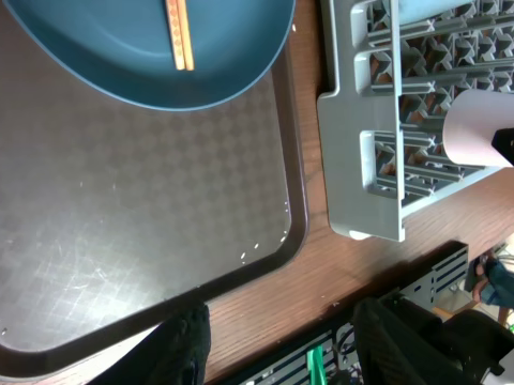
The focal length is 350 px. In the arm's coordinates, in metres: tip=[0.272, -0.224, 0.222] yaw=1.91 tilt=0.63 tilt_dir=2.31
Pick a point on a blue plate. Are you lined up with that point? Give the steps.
Blue plate: at (103, 36)
Spot straight below the gripper: (120, 181)
Gap right in the picture ≈ -0.003 m
Gap up in the picture ≈ 0.108 m
Picture right, in the arm's axes = (cos(yaw), sin(yaw)) = (cos(1.91), sin(1.91)) = (-0.333, 0.943)
Picture up, in the arm's axes = (-sin(yaw), cos(yaw)) = (-0.943, -0.333)
Move = gap right * picture right + gap up * picture up = -0.003 * (-0.333, 0.943) + 0.108 * (-0.943, -0.333) = (-0.101, -0.039) m
Target = tip + move = (0.272, -0.224) + (-0.101, -0.039) = (0.171, -0.263) m
Length of the move = sqrt((-0.101)^2 + (-0.039)^2) = 0.108 m
Lined up (within 0.02 m)? 0.108 >= 0.02, so no
